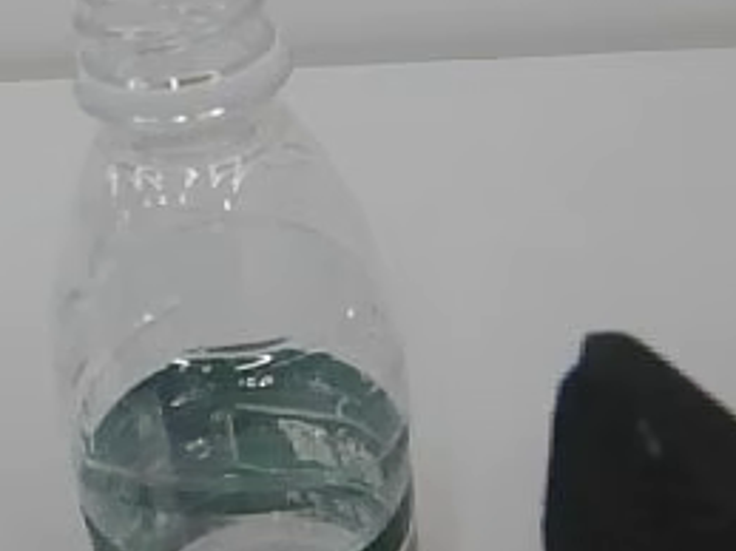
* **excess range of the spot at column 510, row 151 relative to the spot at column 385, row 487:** 228 millimetres
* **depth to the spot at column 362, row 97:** 503 millimetres
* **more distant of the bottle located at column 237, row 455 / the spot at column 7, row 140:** the spot at column 7, row 140
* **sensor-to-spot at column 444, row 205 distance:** 444 millimetres
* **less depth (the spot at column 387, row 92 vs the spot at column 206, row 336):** the spot at column 206, row 336
